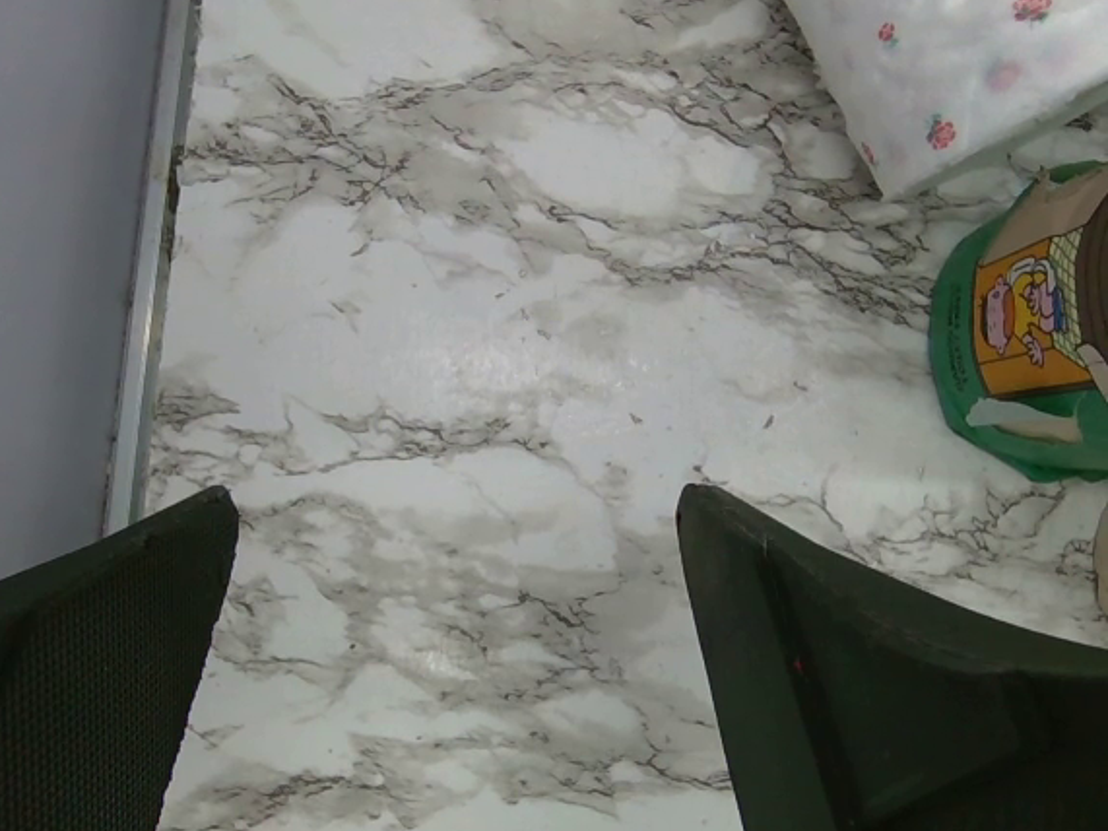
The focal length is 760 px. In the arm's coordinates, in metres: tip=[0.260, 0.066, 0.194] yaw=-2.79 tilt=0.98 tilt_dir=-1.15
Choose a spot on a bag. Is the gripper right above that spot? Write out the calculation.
Bag: at (1031, 321)
Spot straight below the gripper: (518, 492)
Gap right in the image ≈ 0.171 m
Gap up in the image ≈ 0.054 m
Image right, in the arm's axes = (cos(yaw), sin(yaw)) = (cos(-2.79), sin(-2.79)) = (-0.939, -0.344)
Image up, in the arm's axes = (-sin(yaw), cos(yaw)) = (0.344, -0.939)
Move = gap right × image right + gap up × image up = 0.171 × (-0.939, -0.344) + 0.054 × (0.344, -0.939) = (-0.142, -0.110) m
New position = tip + move = (0.260, 0.066) + (-0.142, -0.110) = (0.118, -0.044) m
Distance to move = √((-0.142)² + (-0.110)²) = 0.180 m
Lined up (within 0.02 m)? 0.180 ≥ 0.02, so no
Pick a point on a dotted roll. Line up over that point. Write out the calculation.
Dotted roll: at (953, 30)
Spot straight below the gripper: (518, 492)
Gap right in the image ≈ 0.145 m
Gap up in the image ≈ 0.145 m
Image right, in the arm's axes = (cos(yaw), sin(yaw)) = (cos(-2.79), sin(-2.79)) = (-0.939, -0.344)
Image up, in the arm's axes = (-sin(yaw), cos(yaw)) = (0.344, -0.939)
Move = gap right × image right + gap up × image up = 0.145 × (-0.939, -0.344) + 0.145 × (0.344, -0.939) = (-0.086, -0.186) m
New position = tip + move = (0.260, 0.066) + (-0.086, -0.186) = (0.174, -0.120) m
Distance to move = √((-0.086)² + (-0.186)²) = 0.205 m
Lined up to begin with (within 0.02 m)? 0.205 ≥ 0.02, so no
